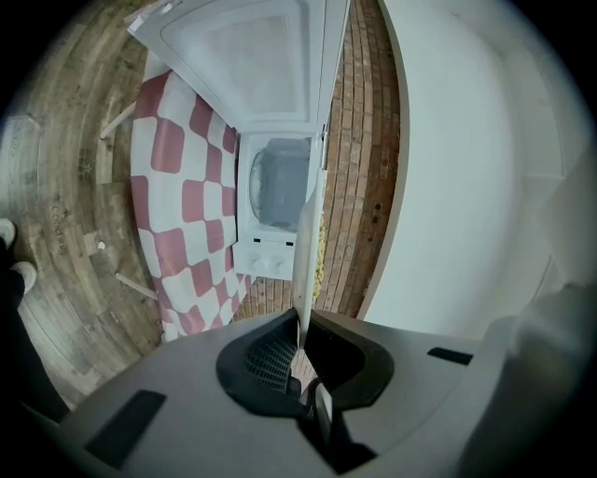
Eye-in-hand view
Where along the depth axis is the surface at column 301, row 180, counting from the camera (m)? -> 0.583
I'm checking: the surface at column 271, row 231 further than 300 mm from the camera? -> Yes.
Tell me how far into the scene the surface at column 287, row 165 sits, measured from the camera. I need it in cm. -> 56.9
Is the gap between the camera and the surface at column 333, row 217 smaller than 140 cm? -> Yes.
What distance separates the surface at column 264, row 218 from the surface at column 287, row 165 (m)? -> 0.256
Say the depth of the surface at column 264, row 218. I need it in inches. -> 21.1
